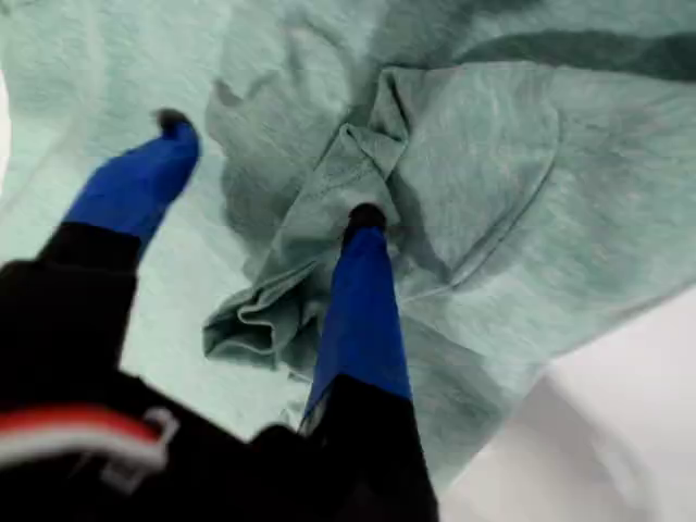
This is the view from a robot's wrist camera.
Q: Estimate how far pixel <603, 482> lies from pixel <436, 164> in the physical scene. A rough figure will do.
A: 5 inches
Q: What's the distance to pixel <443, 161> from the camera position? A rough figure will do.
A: 6 inches
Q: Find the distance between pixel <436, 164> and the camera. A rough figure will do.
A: 6 inches
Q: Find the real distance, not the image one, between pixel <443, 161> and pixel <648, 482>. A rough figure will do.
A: 6 inches
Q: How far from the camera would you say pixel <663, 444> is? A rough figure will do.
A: 7 inches
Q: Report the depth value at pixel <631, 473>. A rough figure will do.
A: 8 inches
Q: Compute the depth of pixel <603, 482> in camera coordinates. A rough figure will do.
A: 8 inches
